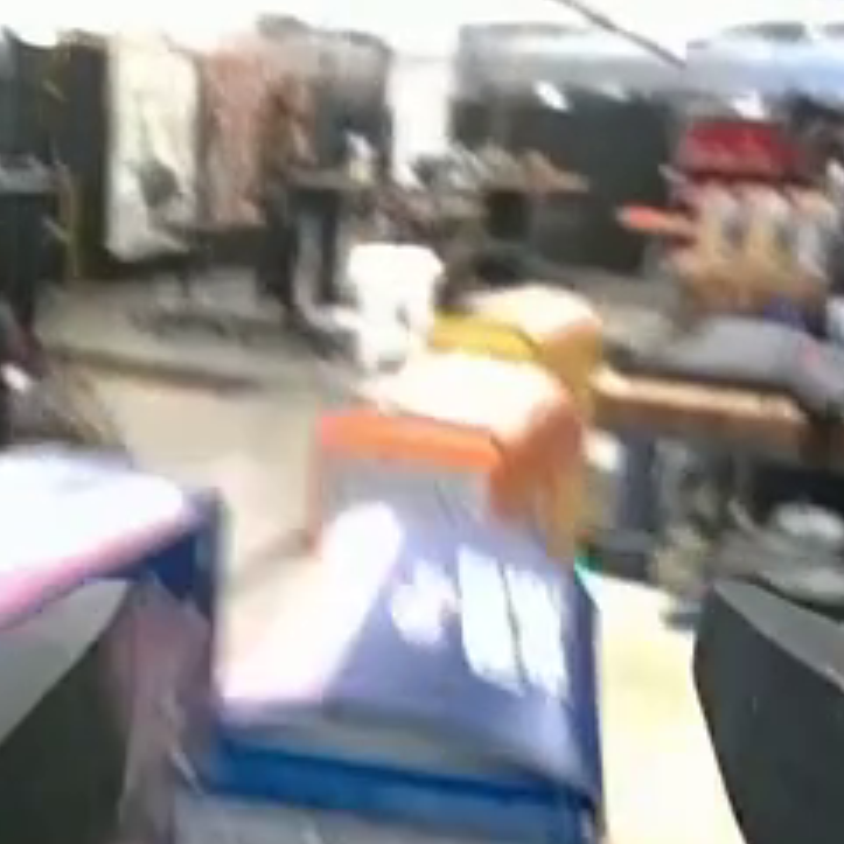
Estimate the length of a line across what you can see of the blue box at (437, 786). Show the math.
True size ≈ 3.9 cm
Edges: (192, 782), (601, 789)
Size in pixels = √((601 − 192)² + (789 − 782)²) = 409 px
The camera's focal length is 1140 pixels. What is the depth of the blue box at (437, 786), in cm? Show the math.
Distance from the camera = focal length × true size ÷ size in pixels = 1140 × 3.9 ÷ 409 = 10.9 cm
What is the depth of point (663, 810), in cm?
32.3
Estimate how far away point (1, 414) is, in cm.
362.0
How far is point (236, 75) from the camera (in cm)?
563.8
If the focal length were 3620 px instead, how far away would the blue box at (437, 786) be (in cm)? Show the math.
Distance from the camera = focal length × true size ÷ size in pixels = 3620 × 3.9 ÷ 409 = 34.5 cm
